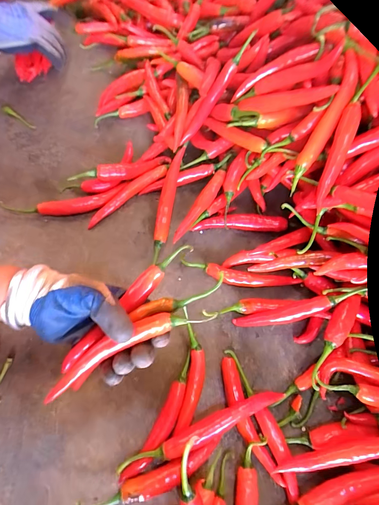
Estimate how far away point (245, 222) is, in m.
0.394
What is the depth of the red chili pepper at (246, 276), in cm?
37.5
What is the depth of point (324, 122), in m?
0.307
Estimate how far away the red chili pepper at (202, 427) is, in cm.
30.2
